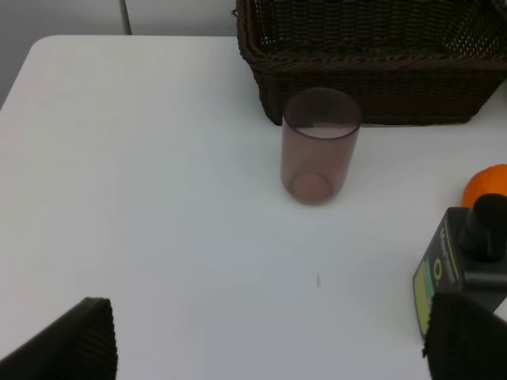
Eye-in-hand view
- Sweeping the gripper from the image's right edge toward its left edge, which object does it meet first, the cup or the orange at column 487, row 186?
- The orange.
- A crop window starts centred on the image; to bring it closer to the pump bottle at column 463, row 270, should it slide right or left?
- Right.
- To move the cup onto the spot of the pump bottle at column 463, row 270 by the shortest path, which way does it go in the image, right or left?
- Right.
- Turned upside down, would this picture show the orange at column 487, row 186 on the gripper's right?
- No.
